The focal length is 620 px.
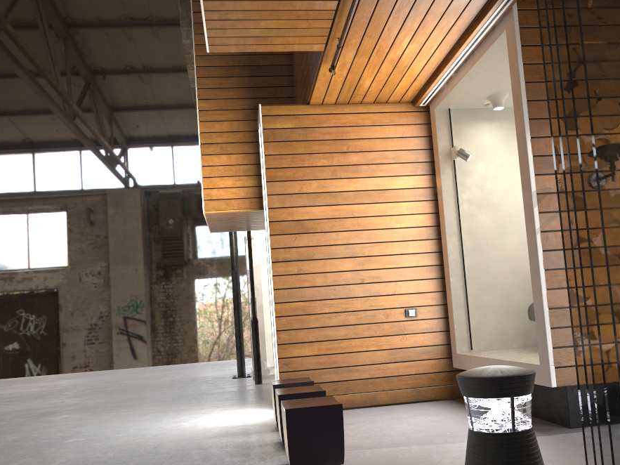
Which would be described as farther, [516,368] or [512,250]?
[512,250]

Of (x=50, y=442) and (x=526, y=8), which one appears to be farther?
(x=50, y=442)

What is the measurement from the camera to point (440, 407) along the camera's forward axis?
18.6 ft

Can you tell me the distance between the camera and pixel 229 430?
535 cm

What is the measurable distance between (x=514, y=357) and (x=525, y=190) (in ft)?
4.91

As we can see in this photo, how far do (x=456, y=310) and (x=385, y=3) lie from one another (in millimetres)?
3007

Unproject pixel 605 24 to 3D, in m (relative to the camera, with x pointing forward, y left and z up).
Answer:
(1.81, -0.86, 0.60)

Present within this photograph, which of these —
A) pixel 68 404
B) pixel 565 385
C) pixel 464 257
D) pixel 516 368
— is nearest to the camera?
pixel 516 368

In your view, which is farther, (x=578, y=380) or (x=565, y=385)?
(x=565, y=385)

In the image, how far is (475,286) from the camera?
610 centimetres

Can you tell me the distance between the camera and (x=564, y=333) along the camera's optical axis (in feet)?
13.7

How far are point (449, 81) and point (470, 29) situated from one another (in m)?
0.94

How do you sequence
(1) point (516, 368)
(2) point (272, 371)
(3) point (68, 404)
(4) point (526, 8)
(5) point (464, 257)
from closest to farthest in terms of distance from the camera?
(1) point (516, 368), (4) point (526, 8), (5) point (464, 257), (3) point (68, 404), (2) point (272, 371)

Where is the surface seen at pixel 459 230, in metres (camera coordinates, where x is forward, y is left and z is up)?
(6.15, -1.49, 0.02)

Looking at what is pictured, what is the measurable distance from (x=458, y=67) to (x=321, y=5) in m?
1.63

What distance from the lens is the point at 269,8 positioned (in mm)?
4396

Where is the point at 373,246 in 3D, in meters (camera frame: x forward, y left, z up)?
(6.23, -0.64, -0.14)

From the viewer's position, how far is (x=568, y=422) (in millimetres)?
4290

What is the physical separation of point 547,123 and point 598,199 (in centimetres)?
280

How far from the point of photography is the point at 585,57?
5.86 ft

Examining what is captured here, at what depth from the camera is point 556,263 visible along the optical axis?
4.25 m

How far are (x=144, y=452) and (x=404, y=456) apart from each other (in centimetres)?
204

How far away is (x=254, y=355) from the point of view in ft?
30.3
